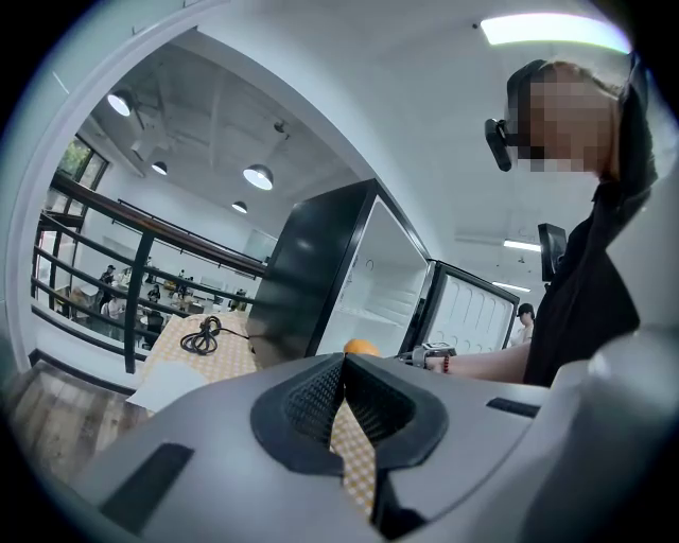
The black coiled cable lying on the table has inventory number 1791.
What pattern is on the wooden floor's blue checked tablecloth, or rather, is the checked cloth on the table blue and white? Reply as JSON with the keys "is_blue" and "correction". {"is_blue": false, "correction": "The checked tablecloth is yellow and white, not blue."}
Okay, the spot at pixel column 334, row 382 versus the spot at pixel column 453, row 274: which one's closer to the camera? The spot at pixel column 334, row 382.
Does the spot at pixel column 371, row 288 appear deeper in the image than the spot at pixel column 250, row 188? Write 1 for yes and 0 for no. 0
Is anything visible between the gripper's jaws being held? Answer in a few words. No held object is visible
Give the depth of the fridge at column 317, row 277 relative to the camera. About 29.6 centimeters.
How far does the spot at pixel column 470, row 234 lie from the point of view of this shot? About 364.4 centimeters.
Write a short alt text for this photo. Gripper view of a room with an open fridge
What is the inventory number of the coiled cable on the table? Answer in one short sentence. The coiled cable's inventory number is 1791.
